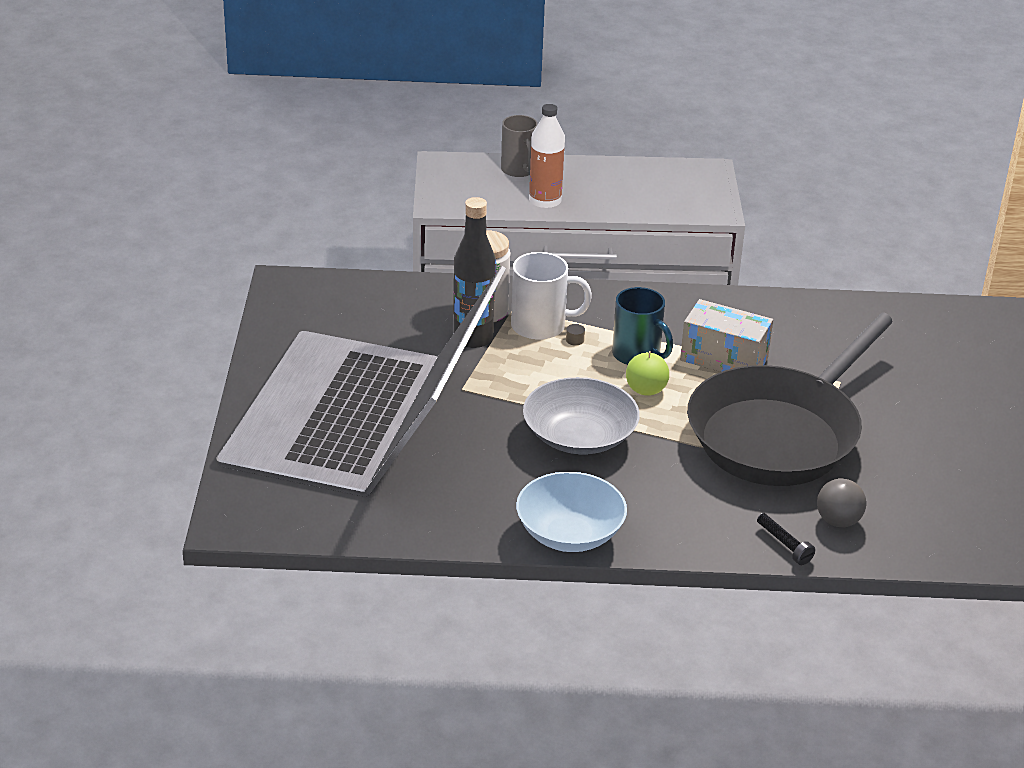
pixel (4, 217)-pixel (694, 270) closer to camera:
pixel (694, 270)
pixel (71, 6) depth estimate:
558cm
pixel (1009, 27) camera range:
567cm
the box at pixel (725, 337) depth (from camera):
273cm
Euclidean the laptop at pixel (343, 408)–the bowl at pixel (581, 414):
33cm
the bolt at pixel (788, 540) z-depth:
245cm
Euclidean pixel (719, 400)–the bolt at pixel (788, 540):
31cm
